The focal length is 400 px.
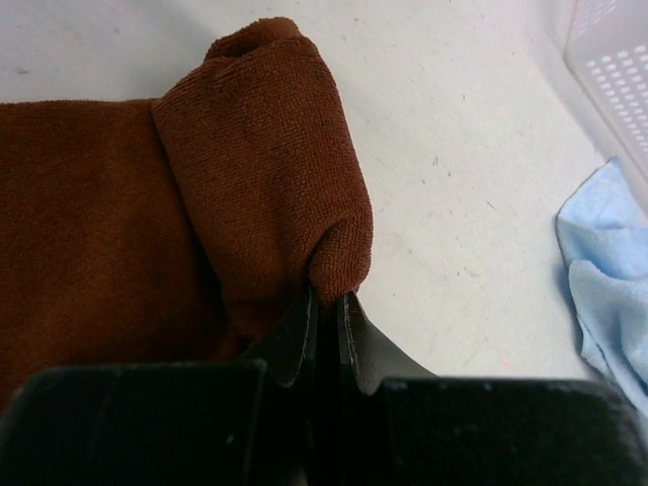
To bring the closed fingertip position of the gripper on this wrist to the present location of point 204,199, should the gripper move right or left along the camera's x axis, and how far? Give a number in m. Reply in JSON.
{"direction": "left", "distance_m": 0.046}

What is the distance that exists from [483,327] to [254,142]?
0.21 metres

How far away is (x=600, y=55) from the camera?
14.47 inches

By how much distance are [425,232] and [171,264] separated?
0.16 meters

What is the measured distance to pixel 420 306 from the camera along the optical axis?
0.24 metres

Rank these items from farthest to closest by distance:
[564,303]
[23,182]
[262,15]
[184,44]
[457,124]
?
[564,303] > [457,124] > [262,15] > [184,44] > [23,182]

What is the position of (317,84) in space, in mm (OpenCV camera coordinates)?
(-5, -58, 139)

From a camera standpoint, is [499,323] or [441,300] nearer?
[441,300]

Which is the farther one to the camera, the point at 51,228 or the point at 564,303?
the point at 564,303

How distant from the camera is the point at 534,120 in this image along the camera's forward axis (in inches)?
13.63

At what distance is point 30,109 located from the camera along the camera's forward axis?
0.14 meters

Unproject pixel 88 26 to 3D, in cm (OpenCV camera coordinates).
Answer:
(-9.8, -9.0, 15.9)

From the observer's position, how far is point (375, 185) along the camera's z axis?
23.5cm

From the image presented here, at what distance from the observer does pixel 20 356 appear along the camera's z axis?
13.1 cm

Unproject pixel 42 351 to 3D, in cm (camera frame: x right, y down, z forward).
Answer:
(-9.9, 3.5, 13.4)

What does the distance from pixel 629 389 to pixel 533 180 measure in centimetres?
19.1

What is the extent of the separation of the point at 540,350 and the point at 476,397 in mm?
326

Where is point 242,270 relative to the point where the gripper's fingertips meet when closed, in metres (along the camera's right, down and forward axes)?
(-0.032, -0.010, -0.002)

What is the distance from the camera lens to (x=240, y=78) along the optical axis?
0.14 meters

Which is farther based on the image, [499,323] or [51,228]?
[499,323]

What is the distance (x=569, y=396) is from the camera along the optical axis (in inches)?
1.27

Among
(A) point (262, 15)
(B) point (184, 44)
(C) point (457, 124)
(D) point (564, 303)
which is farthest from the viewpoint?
(D) point (564, 303)

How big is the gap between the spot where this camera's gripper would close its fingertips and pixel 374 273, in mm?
82

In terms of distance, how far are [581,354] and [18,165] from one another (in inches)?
15.73

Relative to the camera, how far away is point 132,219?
15.3cm

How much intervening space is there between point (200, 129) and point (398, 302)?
14.7cm

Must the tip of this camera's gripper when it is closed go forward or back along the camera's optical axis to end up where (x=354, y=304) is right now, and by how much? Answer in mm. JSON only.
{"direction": "back", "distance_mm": 26}
